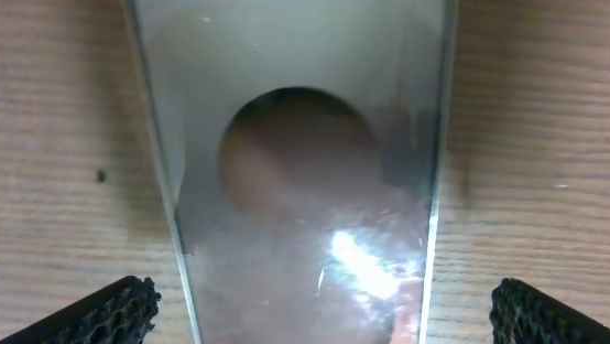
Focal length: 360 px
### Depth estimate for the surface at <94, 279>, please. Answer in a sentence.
Seen from the camera, the surface at <94, 279> lies at a depth of 12.3 cm.

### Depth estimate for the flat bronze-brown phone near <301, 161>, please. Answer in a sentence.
Seen from the camera, the flat bronze-brown phone near <301, 161> lies at a depth of 10.0 cm.

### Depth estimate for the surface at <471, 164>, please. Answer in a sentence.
Seen from the camera, the surface at <471, 164> lies at a depth of 10.7 cm.

